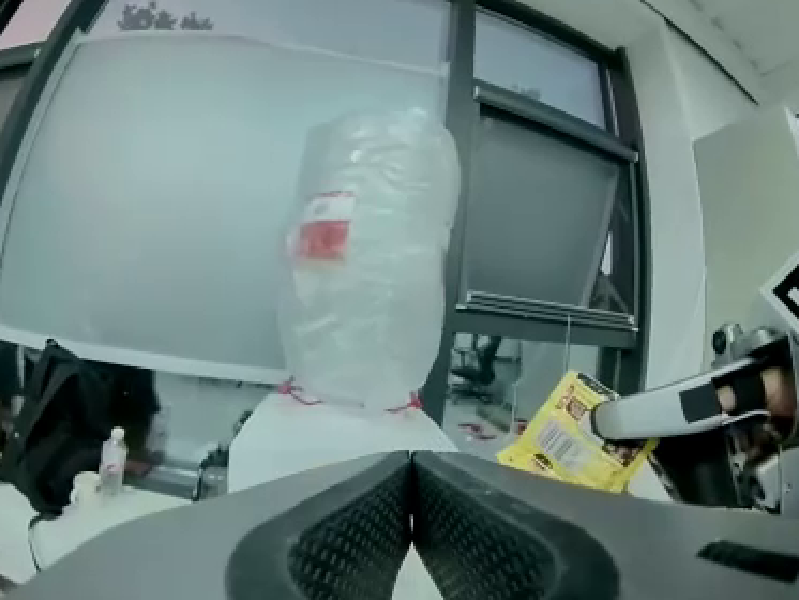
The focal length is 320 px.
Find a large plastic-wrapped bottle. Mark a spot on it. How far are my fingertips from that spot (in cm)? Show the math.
Where the fingertips would meet: at (430, 445), depth ≈ 11.0 cm
Large plastic-wrapped bottle: at (360, 313), depth ≈ 41.6 cm
Ahead = object depth - fingertip depth = 41.6 - 11.0 = 30.6 cm
Right of the fingertips ≈ -7.0 cm
Down from the fingertips ≈ -3.1 cm
Distance = √(ahead² + right² + down²) = √(30.6² + (-7.0)² + (-3.1)²) = 31.5 cm
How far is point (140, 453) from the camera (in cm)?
90.2
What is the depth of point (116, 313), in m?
0.90
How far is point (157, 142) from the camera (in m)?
0.96
